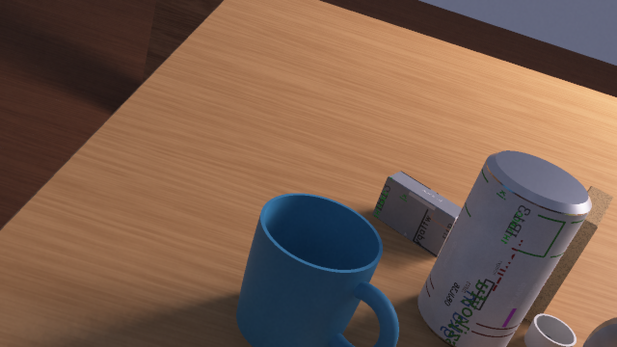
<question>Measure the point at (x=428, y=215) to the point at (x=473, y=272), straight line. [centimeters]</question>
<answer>11</answer>
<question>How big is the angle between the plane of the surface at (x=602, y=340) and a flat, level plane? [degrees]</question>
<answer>90</answer>
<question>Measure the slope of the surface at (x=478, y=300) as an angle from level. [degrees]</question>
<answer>90</answer>
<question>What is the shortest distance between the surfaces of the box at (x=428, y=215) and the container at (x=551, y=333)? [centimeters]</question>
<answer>9</answer>
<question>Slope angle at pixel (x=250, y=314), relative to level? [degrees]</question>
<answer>86</answer>
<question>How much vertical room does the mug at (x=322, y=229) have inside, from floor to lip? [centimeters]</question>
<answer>7</answer>
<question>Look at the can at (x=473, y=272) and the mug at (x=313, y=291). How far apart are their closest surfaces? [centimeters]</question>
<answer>6</answer>
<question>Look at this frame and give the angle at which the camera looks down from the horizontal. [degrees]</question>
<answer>28</answer>
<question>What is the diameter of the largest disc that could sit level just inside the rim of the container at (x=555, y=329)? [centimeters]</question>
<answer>3</answer>
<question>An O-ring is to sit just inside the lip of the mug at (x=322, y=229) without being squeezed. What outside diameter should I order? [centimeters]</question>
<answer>7</answer>
